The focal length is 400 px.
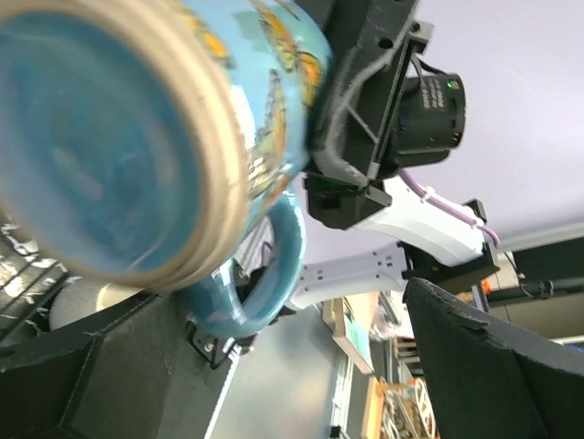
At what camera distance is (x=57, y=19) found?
0.08 m

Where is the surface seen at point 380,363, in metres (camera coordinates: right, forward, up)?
(0.788, 3.475, -1.287)

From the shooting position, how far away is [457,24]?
2.101 feet

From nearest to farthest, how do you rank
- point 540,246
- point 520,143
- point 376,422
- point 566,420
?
point 566,420, point 520,143, point 540,246, point 376,422

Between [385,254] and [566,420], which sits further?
[385,254]

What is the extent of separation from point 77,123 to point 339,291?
528mm

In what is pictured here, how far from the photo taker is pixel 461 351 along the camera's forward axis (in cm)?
10.3

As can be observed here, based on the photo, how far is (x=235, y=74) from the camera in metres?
0.09

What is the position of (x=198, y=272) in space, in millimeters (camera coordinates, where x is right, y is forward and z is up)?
(-26, 110, -15)

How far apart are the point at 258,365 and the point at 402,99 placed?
0.62 metres

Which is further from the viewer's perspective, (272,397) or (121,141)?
(272,397)

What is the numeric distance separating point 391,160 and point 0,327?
0.41m

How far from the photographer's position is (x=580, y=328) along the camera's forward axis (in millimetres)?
3544

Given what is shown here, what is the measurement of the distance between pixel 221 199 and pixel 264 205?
0.03 meters

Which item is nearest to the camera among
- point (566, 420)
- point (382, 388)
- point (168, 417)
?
point (566, 420)

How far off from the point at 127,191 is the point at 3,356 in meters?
0.04

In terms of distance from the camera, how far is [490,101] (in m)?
0.70

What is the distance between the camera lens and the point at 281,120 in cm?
11.6

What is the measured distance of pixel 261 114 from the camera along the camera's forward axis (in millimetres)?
103

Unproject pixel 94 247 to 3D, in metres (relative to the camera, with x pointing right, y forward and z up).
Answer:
(-0.054, 0.110, -0.008)

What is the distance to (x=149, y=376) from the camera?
4.57 inches

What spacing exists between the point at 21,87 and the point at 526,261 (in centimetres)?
107.0

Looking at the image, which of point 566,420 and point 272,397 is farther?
point 272,397
